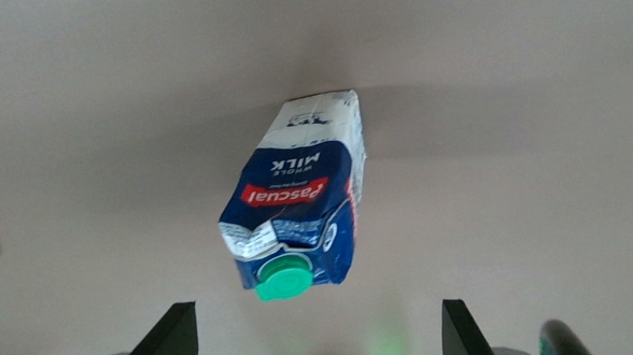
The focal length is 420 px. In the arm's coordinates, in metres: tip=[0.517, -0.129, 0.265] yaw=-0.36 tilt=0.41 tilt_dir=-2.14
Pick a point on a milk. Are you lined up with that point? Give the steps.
Milk: at (300, 203)
Where the gripper would land: (357, 78)
Error right in the picture ~ -0.024 m
Error up in the picture ~ -0.015 m
Picture right, in the arm's axes = (cos(yaw), sin(yaw)) = (cos(-0.36), sin(-0.36)) = (0.936, -0.352)
Picture up, in the arm's axes = (-sin(yaw), cos(yaw)) = (0.352, 0.936)
Move = error right * picture right + error up * picture up = -0.024 * (0.936, -0.352) + (-0.015) * (0.352, 0.936) = (-0.028, -0.006) m
Goal = tip + move = (0.517, -0.129) + (-0.028, -0.006) = (0.489, -0.135) m
Distance to move = sqrt((-0.028)**2 + (-0.006)**2) = 0.029 m
Lined up (within 0.02 m)? 0.029 >= 0.02, so no
